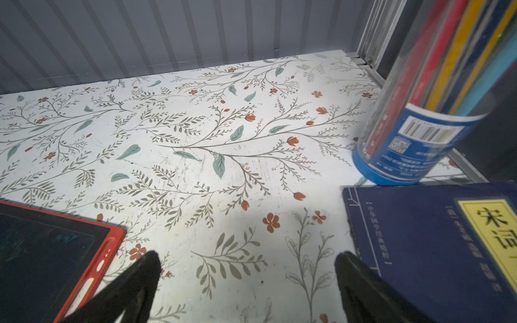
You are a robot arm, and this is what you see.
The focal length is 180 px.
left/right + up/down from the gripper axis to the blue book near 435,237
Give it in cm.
right: 14.5 cm; down: 2.8 cm

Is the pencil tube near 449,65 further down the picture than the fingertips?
no

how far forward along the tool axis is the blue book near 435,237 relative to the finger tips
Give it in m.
approx. 0.040 m

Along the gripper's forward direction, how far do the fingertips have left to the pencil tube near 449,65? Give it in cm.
approx. 6.3 cm

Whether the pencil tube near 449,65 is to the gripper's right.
yes

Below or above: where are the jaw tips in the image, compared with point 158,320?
above

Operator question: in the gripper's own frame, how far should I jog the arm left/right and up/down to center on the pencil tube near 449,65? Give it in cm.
right: 12.3 cm; up: 8.6 cm

